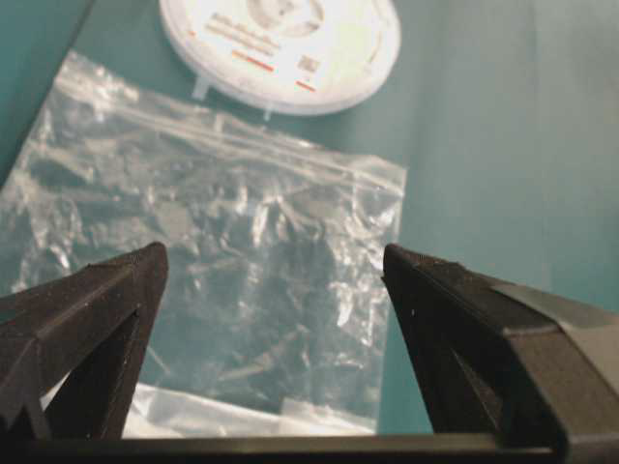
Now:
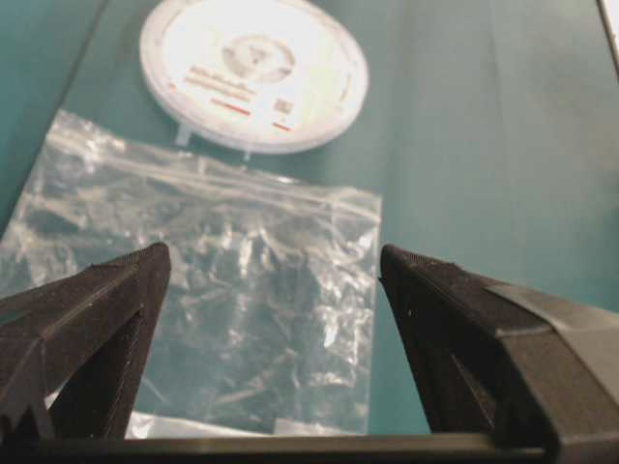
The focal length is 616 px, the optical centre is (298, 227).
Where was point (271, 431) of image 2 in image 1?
[278, 411]
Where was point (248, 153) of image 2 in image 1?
[268, 112]
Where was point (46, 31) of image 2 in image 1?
out of view
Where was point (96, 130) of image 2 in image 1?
[108, 77]
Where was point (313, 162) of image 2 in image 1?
[337, 127]
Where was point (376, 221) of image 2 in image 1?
[400, 195]
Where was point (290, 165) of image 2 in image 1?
[313, 128]
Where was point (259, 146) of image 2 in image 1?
[281, 105]
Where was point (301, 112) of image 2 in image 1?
[327, 72]
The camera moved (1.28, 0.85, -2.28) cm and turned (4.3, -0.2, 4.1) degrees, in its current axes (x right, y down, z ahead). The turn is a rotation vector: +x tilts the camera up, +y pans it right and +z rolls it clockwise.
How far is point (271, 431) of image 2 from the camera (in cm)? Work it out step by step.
In image 1: (278, 411)
Lens distortion: small
With the camera's turn undone = (278, 411) rotated by (-4.3, 0.2, -4.1) degrees = (295, 463)
Parallax in y = 463 - 431 = 32 px
Pixels from centre = 463 - 227 = 236 px
Depth = (focal length * move down - pixels from centre * move ahead) / parallax = (616 * 0.85 - 236 * (-2.28)) / 32 = (523.6 - (-538.08)) / 32 = 1061.68 / 32 = 33.2 cm
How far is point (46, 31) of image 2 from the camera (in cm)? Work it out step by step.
In image 1: out of view, so can't triangulate
Depth by eye: about 45.5 cm
